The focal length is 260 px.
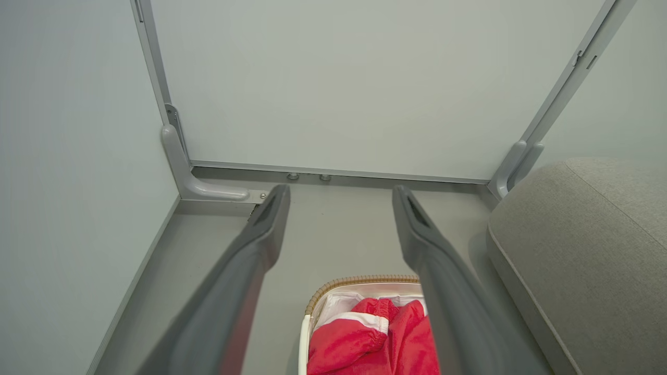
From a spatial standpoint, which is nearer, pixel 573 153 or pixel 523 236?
pixel 523 236

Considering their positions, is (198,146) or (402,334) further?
(198,146)

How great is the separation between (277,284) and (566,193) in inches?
23.19

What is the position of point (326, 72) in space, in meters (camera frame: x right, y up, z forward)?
(-0.019, 0.244, 0.573)

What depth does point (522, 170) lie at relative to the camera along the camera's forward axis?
2.678 feet

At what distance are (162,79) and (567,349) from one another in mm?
931

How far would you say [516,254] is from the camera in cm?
52.0

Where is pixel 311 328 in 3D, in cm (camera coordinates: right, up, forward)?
(-3.4, -21.5, 36.0)

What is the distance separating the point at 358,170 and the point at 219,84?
43.1 cm

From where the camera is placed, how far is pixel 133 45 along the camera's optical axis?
372 mm

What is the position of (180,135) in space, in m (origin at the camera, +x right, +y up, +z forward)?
(-0.387, 0.111, 0.623)

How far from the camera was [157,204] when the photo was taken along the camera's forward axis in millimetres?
485

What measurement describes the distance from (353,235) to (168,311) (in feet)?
1.43

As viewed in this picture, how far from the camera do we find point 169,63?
0.53m

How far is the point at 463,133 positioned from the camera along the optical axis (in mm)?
718

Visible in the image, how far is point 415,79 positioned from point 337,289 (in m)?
0.50

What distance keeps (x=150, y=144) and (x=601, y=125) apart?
1199mm

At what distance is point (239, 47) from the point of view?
521 mm

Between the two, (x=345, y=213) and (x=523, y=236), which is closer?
(x=523, y=236)

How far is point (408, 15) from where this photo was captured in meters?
0.52

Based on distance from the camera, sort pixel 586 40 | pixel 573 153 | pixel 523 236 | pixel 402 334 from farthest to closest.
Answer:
pixel 573 153 > pixel 586 40 > pixel 523 236 > pixel 402 334

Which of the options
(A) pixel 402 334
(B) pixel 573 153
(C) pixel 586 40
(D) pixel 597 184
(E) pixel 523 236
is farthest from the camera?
(B) pixel 573 153

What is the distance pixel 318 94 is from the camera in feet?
1.98
